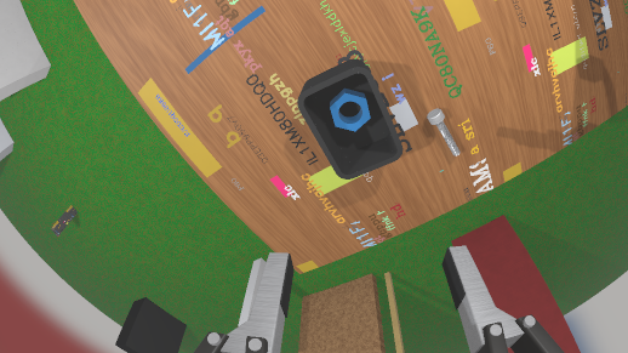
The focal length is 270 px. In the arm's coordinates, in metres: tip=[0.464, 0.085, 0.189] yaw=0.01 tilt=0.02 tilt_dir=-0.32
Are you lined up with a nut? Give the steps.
Nut: pixel (350, 120)
Where the gripper would land: (348, 104)
Gap right in the image ≈ 0.002 m
Gap up in the image ≈ -0.016 m
Image right, in the arm's axes = (cos(yaw), sin(yaw)) = (cos(0.01), sin(0.01)) = (1.000, 0.010)
Image up, in the arm's axes = (-sin(yaw), cos(yaw)) = (-0.010, 1.000)
Move = gap right * image right + gap up * image up = 0.002 * (1.000, 0.010) + (-0.016) * (-0.010, 1.000) = (0.002, -0.016) m
New position = tip + move = (0.464, 0.085) + (0.002, -0.016) = (0.466, 0.069) m
Distance to move = sqrt(0.002^2 + (-0.016)^2) = 0.016 m
Lined up (within 0.02 m)? 0.016 < 0.02, so yes
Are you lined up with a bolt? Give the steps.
Bolt: pixel (437, 119)
Where the gripper would land: (348, 104)
Gap right in the image ≈ 0.098 m
Gap up in the image ≈ -0.013 m
Image right, in the arm's axes = (cos(yaw), sin(yaw)) = (cos(0.01), sin(0.01)) = (1.000, 0.010)
Image up, in the arm's axes = (-sin(yaw), cos(yaw)) = (-0.010, 1.000)
Move = gap right * image right + gap up * image up = 0.098 * (1.000, 0.010) + (-0.013) * (-0.010, 1.000) = (0.098, -0.012) m
New position = tip + move = (0.464, 0.085) + (0.098, -0.012) = (0.562, 0.073) m
Distance to move = sqrt(0.098^2 + (-0.012)^2) = 0.099 m
Lined up (within 0.02 m)? 0.099 >= 0.02, so no
